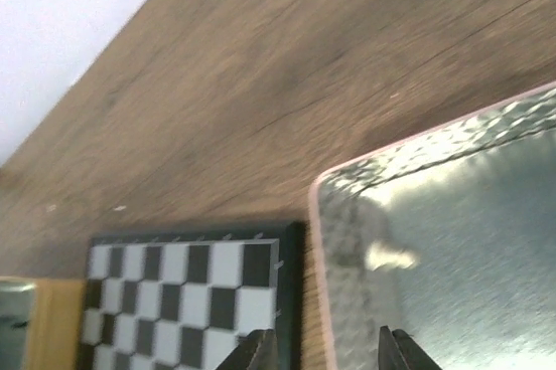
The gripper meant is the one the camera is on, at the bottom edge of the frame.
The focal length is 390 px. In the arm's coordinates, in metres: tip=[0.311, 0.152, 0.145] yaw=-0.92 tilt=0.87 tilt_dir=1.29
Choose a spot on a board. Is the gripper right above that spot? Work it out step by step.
Board: pixel (175, 298)
Where the gripper would land: (473, 326)
Offset right in the picture ≈ -0.228 m
Offset up in the picture ≈ 0.013 m
Picture right, in the arm's axes = (cos(yaw), sin(yaw)) = (cos(-0.92), sin(-0.92)) = (0.606, -0.796)
Picture up, in the arm's axes = (-sin(yaw), cos(yaw)) = (0.796, 0.606)
Move = offset right × picture right + offset up × picture up = -0.228 × (0.606, -0.796) + 0.013 × (0.796, 0.606) = (-0.128, 0.189) m
Target = tip + move = (0.311, 0.152) + (-0.128, 0.189) = (0.183, 0.341) m
Distance to move = √((-0.128)² + 0.189²) = 0.228 m
Lined up (within 0.02 m)? 0.228 ≥ 0.02, so no
